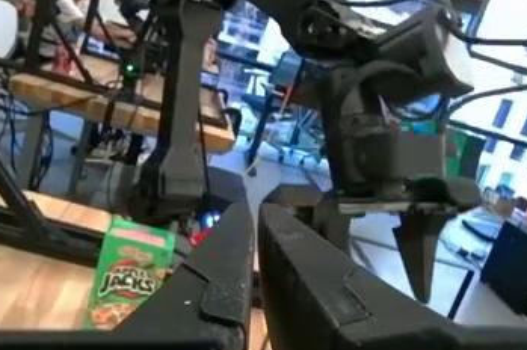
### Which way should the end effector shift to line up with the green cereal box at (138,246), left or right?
left

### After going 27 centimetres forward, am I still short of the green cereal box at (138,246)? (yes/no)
yes

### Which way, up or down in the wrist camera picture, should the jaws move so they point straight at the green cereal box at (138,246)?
down

